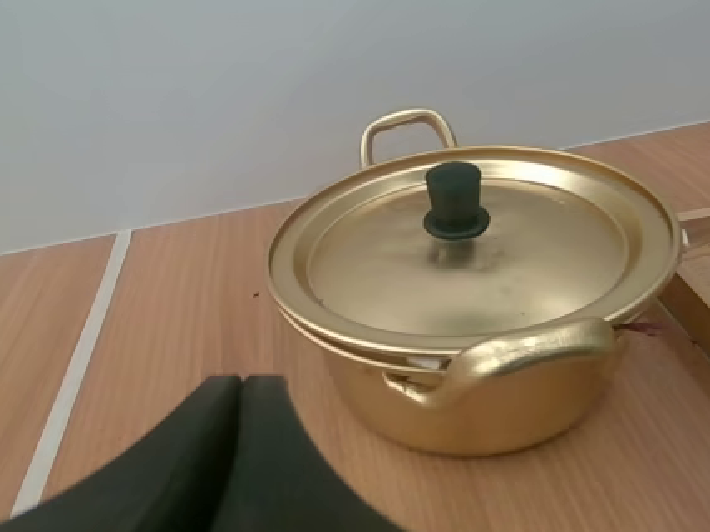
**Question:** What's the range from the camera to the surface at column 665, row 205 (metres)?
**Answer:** ~0.274 metres.

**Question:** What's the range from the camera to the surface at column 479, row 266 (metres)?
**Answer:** ~0.257 metres.

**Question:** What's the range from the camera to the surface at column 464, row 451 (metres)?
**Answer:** ~0.268 metres.

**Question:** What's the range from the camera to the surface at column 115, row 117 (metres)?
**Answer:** ~0.445 metres.

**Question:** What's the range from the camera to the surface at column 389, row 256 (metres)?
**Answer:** ~0.274 metres.

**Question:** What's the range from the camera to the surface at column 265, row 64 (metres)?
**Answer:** ~0.437 metres.

